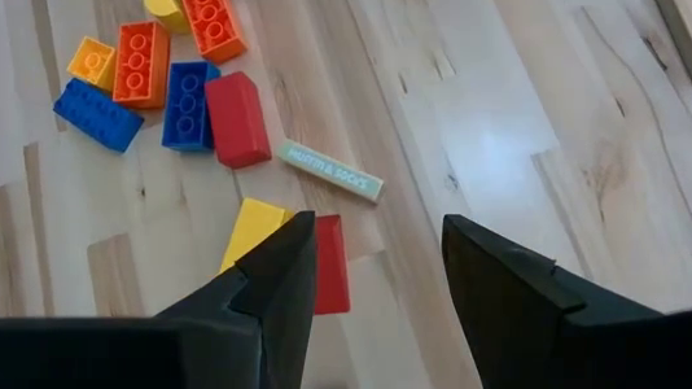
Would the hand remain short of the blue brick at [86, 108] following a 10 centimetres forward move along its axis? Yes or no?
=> Yes.
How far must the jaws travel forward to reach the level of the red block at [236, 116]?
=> About 18.4 centimetres.
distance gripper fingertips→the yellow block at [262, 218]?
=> About 17.4 centimetres.
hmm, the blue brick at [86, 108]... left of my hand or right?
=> Left.
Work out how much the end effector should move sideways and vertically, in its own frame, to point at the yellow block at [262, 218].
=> Left 6.2 centimetres / down 7.5 centimetres.
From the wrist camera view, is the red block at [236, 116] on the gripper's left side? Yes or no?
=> Yes.
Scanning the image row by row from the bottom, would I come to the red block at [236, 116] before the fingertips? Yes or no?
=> No.
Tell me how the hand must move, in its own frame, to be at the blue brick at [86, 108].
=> Left 20.7 centimetres / down 2.1 centimetres / forward 21.8 centimetres.
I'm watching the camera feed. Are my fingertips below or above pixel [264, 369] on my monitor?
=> Above.
